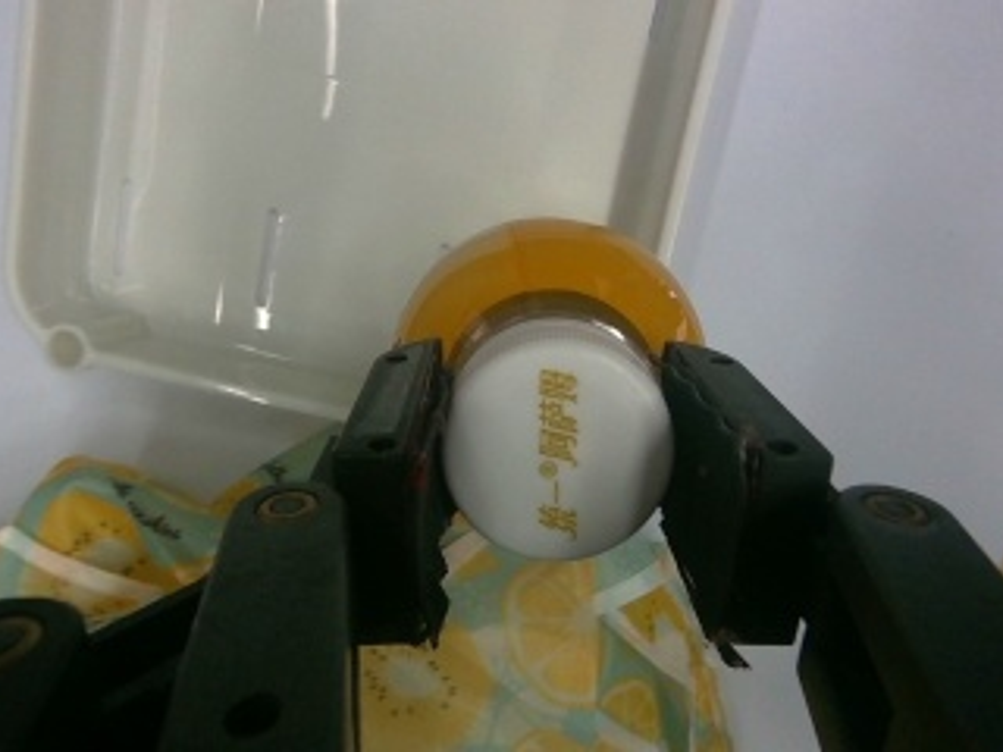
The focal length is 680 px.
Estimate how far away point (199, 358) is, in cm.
24.1
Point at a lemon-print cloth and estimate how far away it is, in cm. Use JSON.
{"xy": [565, 665], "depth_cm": 19.5}
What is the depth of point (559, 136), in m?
0.235
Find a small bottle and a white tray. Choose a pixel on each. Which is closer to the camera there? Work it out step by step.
Small bottle: at (550, 305), depth ≈ 10.0 cm
White tray: at (271, 148), depth ≈ 24.1 cm
Comparison: 10.0 < 24.1
Closer: small bottle
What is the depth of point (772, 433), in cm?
7.8
